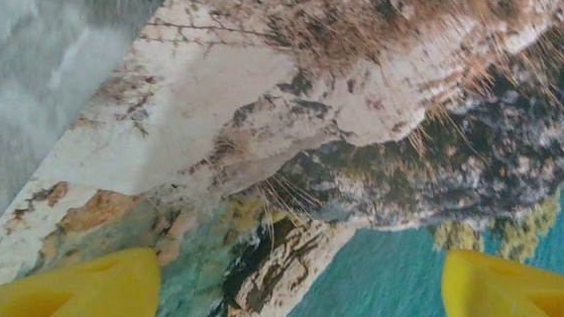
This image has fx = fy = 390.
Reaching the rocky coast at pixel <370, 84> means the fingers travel 2.0 cm right, 3.3 cm up and 4.1 cm forward.
